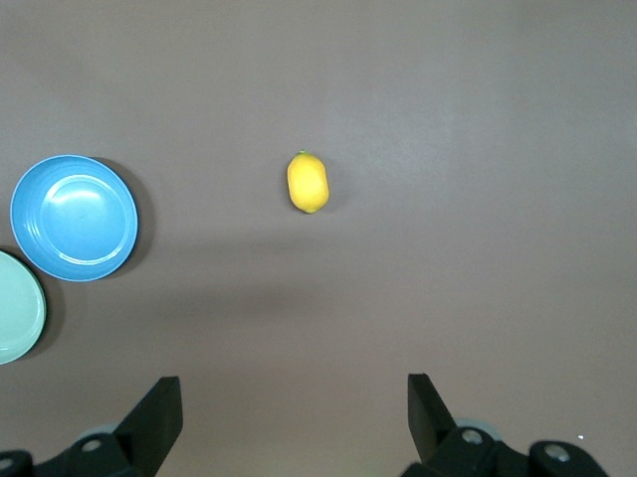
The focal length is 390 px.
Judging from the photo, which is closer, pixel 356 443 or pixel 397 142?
pixel 397 142

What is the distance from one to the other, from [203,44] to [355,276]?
43.4 centimetres

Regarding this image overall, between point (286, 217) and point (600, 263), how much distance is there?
0.52 m

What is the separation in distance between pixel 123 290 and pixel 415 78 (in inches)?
23.01

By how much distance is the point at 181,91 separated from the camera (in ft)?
1.96

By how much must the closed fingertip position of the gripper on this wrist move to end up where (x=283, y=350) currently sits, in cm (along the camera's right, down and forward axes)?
(-5.4, 12.8, 49.1)

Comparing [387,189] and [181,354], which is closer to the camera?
[387,189]

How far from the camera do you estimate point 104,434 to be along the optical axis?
0.11 m

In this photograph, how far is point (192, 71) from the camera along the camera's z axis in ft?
1.94

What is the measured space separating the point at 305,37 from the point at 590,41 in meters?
0.43

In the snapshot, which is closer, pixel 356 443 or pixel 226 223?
pixel 226 223

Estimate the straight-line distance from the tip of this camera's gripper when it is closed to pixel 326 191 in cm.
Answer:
42.5

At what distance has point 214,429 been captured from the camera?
67.9 cm

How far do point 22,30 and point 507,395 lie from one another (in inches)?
38.57

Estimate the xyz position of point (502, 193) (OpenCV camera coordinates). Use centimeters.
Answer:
(28.7, -7.4, 60.9)

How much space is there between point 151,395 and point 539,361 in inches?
27.15

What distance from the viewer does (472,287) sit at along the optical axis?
63.2 centimetres

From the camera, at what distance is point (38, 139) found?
61.1cm

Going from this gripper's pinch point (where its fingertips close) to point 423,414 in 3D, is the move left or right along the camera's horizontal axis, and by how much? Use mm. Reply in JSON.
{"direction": "right", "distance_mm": 44}

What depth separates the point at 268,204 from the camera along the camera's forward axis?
2.033 feet

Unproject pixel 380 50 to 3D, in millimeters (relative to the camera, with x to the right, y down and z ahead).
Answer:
(90, -289, 581)

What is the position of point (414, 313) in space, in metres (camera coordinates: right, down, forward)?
(0.155, 0.122, 0.640)

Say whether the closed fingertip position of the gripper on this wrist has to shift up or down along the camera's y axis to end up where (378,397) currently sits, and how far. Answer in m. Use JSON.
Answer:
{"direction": "down", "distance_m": 0.214}

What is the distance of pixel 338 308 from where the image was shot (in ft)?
2.11

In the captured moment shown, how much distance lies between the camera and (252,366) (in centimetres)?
66.0
